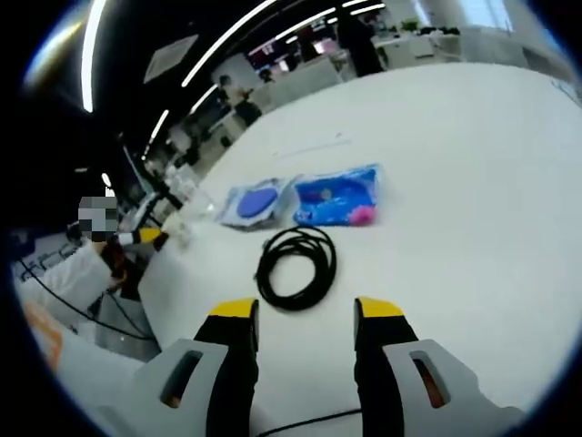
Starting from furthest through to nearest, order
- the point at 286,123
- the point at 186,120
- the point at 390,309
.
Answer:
the point at 186,120
the point at 286,123
the point at 390,309

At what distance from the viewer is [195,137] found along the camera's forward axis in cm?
439.9

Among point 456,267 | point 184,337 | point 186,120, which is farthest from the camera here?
point 186,120

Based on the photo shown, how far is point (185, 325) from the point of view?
0.273 metres

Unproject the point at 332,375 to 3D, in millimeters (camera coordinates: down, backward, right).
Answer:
(157, -134, 30)

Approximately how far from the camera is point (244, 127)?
3.883 m

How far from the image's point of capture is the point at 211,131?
440.3cm

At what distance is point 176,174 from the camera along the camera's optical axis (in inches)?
17.81

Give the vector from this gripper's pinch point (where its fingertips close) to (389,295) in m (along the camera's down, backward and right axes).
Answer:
(0.026, -0.035, 0.075)

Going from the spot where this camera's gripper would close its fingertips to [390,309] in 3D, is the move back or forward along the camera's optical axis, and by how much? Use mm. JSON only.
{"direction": "back", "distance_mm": 45}

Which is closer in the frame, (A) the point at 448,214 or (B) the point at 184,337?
(A) the point at 448,214

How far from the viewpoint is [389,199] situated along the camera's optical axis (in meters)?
0.237

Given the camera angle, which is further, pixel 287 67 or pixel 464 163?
pixel 287 67

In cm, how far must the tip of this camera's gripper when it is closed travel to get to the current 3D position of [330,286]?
8.0

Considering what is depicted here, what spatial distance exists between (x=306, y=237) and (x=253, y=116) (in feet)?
12.304

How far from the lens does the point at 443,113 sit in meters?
0.284

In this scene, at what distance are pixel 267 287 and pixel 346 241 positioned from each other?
0.376 ft

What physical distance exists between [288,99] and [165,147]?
16.235 feet

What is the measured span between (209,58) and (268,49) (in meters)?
2.038

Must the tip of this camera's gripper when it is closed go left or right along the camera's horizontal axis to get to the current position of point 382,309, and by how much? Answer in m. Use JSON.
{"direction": "right", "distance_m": 0.030}

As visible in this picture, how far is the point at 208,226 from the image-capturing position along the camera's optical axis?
0.469m

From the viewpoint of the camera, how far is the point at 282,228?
1.021 ft

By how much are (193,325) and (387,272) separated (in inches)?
12.99

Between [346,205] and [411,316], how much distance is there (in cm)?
16.6

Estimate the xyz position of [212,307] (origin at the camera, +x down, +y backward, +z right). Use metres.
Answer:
(0.160, -0.273, -0.151)

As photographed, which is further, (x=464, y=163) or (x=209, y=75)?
(x=209, y=75)

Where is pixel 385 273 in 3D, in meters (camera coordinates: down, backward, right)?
(0.063, -0.181, 0.087)
